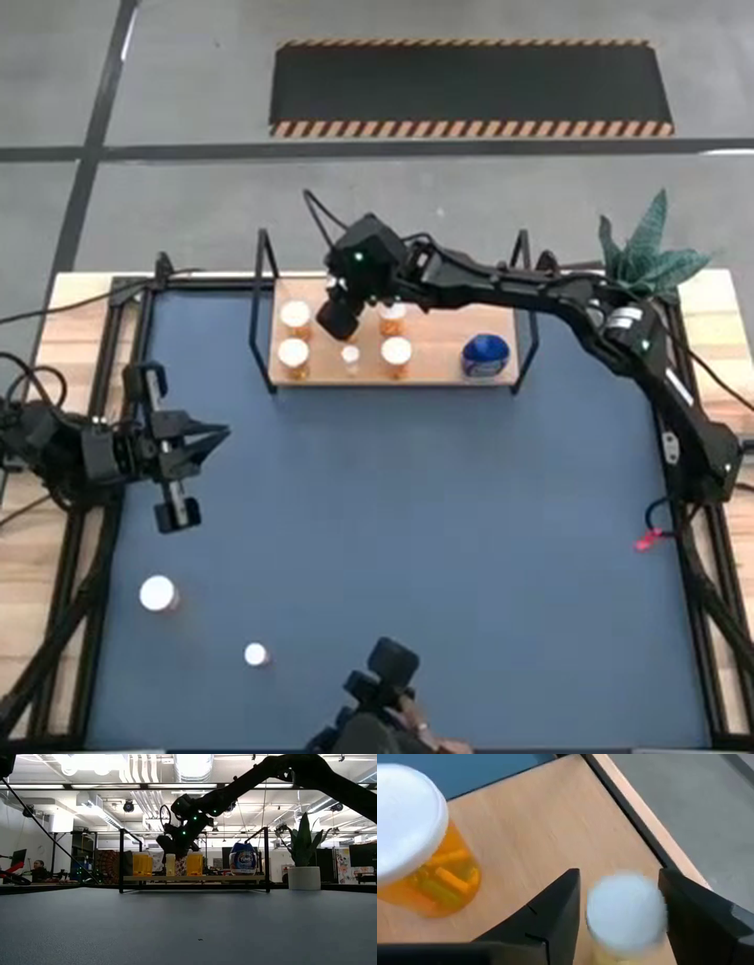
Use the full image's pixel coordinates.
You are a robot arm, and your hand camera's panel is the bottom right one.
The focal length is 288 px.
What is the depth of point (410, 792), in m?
0.100
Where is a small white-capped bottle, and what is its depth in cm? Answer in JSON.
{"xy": [623, 915], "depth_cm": 9.2}
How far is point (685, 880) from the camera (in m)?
0.094
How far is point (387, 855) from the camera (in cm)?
8.9
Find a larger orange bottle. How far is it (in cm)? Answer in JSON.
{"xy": [381, 837], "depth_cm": 9.1}
